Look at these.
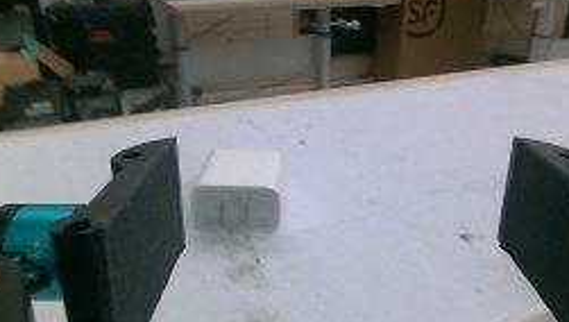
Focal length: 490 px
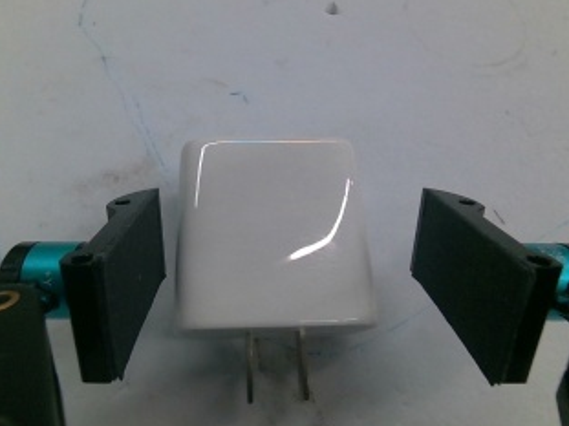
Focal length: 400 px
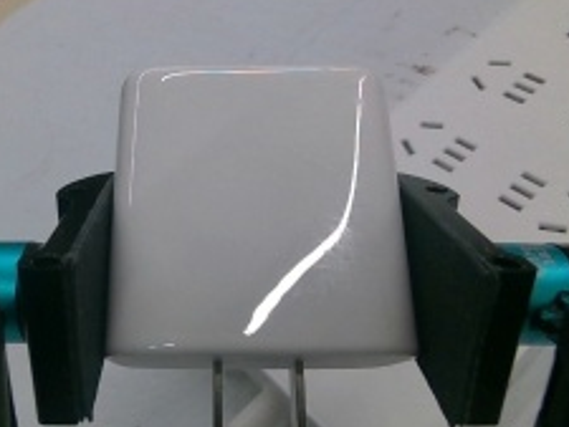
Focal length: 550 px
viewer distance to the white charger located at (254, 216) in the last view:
0.10 meters
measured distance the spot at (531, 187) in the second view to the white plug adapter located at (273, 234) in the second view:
0.10 meters
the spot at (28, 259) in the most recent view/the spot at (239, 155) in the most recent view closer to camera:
the spot at (28, 259) in the most recent view
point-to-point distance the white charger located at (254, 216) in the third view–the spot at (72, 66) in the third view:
0.26 meters
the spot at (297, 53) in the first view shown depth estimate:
2.05 meters
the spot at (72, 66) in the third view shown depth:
0.31 meters
